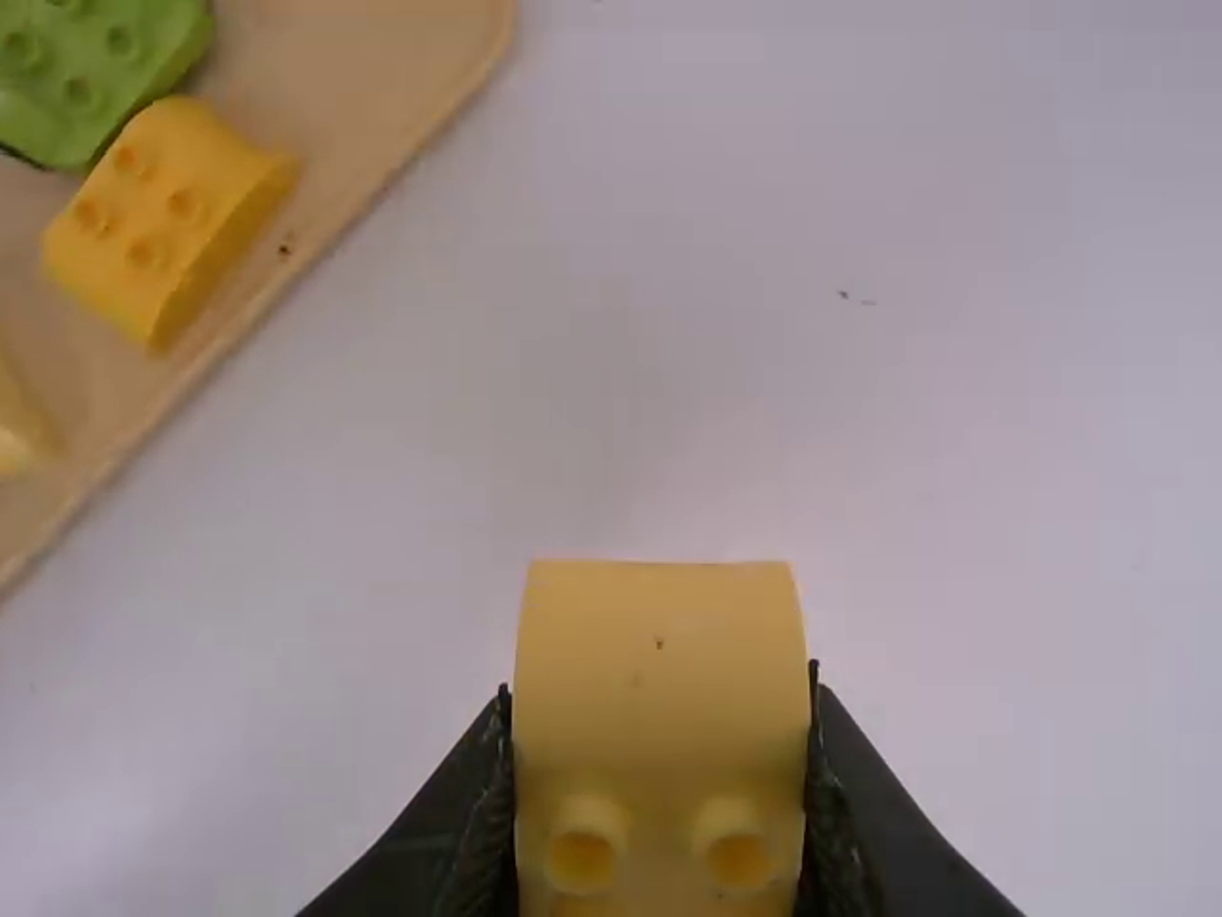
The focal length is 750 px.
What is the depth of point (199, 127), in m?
0.182
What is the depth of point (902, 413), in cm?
22.1
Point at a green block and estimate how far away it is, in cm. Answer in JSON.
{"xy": [83, 62], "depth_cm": 17.2}
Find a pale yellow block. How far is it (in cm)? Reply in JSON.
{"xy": [659, 679], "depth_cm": 7.9}
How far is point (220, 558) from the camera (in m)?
0.212
